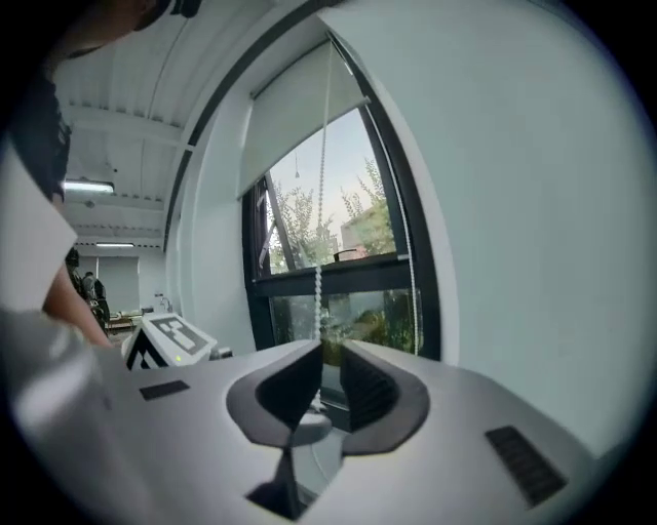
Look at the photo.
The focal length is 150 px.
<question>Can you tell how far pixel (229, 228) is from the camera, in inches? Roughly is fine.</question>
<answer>~27 inches</answer>
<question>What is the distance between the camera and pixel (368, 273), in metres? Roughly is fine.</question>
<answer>~0.42 metres</answer>
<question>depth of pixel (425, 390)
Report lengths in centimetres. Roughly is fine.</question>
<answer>~4 centimetres</answer>
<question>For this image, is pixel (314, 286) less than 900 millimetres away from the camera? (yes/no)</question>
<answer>yes</answer>
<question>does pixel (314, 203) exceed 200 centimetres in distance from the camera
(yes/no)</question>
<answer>no</answer>
